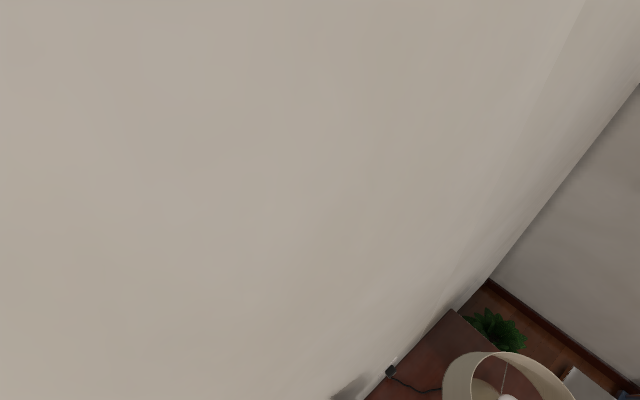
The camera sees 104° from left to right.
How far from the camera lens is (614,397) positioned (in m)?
1.33

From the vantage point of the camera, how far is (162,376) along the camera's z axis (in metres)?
0.12

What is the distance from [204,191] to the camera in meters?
0.08

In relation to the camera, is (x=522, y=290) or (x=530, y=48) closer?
(x=530, y=48)

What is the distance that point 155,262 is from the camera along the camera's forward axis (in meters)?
0.08

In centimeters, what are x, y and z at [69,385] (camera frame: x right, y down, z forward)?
(-8.9, 6.6, 9.0)

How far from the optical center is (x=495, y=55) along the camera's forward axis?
5.66 inches

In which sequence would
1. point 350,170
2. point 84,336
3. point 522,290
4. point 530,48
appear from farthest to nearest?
point 522,290 → point 530,48 → point 350,170 → point 84,336

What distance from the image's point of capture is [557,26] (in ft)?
0.57

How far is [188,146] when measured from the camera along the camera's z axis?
0.07m

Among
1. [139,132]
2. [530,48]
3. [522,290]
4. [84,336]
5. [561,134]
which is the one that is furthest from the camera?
[522,290]

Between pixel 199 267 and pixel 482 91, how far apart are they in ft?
0.61

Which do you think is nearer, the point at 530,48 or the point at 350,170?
the point at 350,170

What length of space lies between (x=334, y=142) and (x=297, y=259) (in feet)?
0.22

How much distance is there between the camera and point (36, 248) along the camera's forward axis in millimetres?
62

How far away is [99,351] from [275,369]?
0.499 ft

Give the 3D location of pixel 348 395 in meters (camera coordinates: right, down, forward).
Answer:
(0.069, 0.476, 0.615)

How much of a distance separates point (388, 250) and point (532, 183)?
0.49 meters

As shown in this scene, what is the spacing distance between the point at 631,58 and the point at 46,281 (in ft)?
2.39

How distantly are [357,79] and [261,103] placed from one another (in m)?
0.04

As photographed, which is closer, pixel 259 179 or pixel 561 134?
pixel 259 179

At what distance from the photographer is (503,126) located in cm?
21.9

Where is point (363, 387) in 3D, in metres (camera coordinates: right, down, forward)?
(0.125, 0.540, 0.728)
